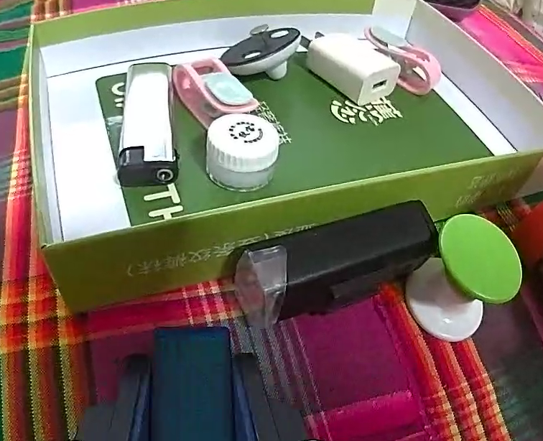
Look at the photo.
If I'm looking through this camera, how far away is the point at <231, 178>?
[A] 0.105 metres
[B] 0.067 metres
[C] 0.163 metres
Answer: C
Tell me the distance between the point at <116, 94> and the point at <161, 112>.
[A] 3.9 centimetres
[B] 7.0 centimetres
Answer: A
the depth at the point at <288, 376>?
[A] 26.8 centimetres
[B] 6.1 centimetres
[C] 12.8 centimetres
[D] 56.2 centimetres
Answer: C
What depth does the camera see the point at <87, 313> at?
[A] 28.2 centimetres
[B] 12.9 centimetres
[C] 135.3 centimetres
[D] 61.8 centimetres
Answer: B
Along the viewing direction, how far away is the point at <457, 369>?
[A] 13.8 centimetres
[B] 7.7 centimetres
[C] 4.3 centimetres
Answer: A
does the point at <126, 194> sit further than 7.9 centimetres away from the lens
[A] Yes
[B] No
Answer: A
